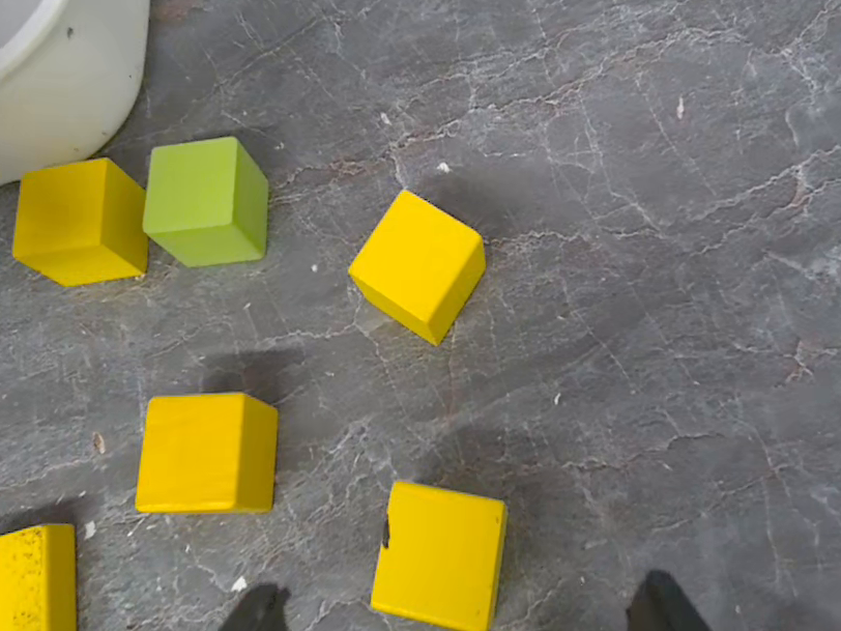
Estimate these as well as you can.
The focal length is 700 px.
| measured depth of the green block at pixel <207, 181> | 0.23 metres. |
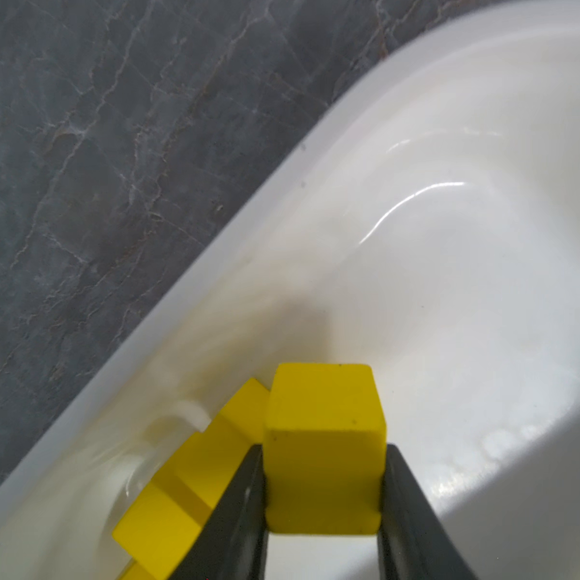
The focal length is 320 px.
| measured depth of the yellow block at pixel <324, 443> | 0.08 metres. |
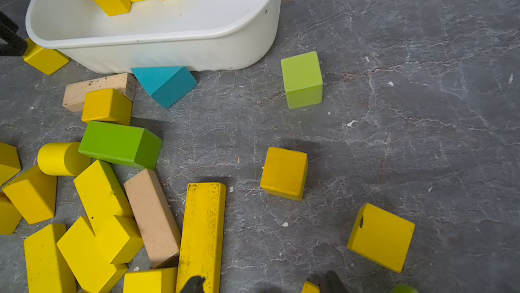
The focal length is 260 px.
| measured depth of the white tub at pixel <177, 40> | 0.21 metres. |
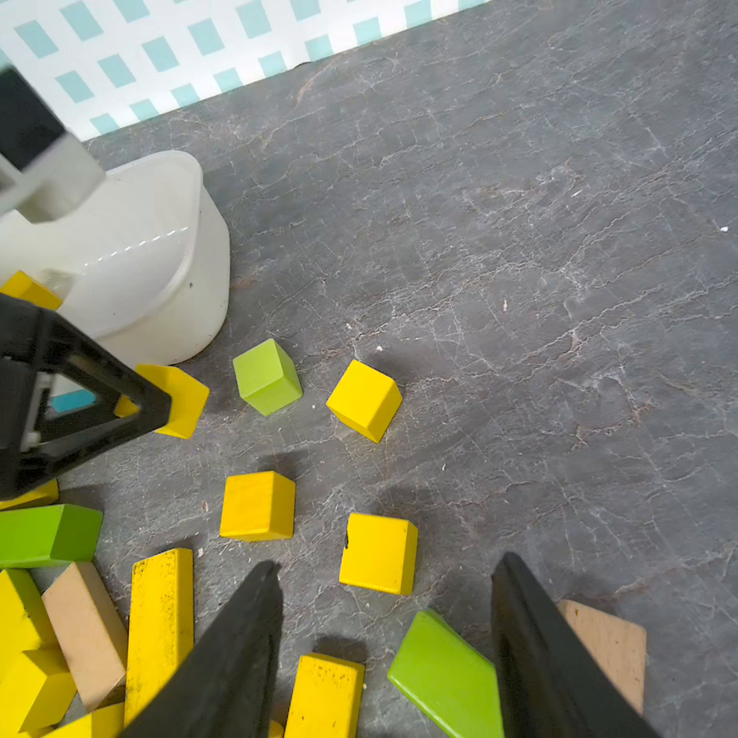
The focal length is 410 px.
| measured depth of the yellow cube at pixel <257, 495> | 0.23 metres. |
